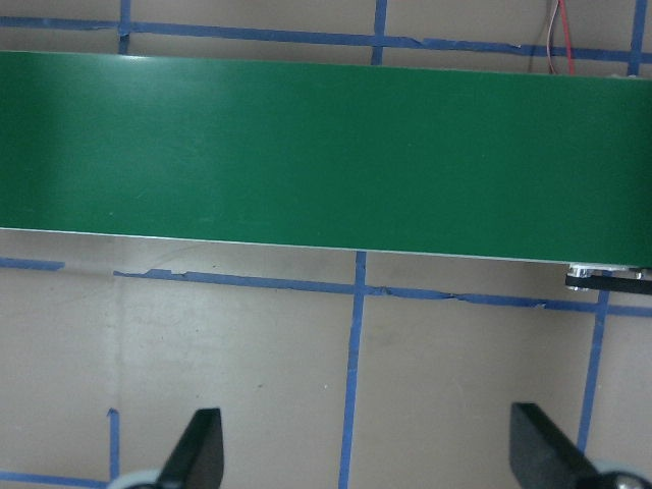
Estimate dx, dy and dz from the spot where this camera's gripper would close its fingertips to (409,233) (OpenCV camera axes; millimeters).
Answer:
(55, -67, 232)

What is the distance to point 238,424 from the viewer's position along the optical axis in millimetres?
499

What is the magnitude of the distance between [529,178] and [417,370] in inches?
8.60

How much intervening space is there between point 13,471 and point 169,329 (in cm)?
24.7

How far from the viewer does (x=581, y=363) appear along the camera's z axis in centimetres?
47.3

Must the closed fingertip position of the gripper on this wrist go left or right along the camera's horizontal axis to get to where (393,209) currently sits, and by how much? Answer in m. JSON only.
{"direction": "right", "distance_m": 0.042}

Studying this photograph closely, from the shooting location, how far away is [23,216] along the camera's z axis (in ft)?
1.33

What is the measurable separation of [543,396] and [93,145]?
1.594 feet

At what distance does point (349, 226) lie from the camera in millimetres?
394

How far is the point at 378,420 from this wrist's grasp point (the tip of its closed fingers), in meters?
0.35

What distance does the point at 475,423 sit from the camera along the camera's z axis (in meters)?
0.49

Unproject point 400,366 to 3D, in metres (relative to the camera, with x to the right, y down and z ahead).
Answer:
(0.074, 0.124, 0.482)

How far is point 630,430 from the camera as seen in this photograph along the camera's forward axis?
1.571 feet

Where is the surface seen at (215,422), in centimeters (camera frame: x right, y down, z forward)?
(-3.2, 5.1, 13.7)

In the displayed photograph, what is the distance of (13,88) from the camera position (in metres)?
0.39

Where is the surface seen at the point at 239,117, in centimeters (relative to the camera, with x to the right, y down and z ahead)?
(-7.3, -10.5, 39.1)

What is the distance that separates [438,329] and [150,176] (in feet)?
1.01

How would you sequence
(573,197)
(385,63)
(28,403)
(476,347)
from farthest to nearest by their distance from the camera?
(28,403)
(476,347)
(385,63)
(573,197)

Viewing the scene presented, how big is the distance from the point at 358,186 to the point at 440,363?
21.0cm

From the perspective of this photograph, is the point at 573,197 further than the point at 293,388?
No

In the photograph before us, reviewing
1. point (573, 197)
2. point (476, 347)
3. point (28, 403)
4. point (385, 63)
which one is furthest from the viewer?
point (28, 403)

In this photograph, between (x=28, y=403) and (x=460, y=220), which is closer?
(x=460, y=220)

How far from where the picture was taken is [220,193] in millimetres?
397

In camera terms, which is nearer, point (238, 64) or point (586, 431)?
point (238, 64)

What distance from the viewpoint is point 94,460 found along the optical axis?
1.681 ft

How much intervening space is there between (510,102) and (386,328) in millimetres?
239

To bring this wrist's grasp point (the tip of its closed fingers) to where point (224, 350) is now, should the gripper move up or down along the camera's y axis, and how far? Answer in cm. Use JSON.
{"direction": "down", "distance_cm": 5.2}
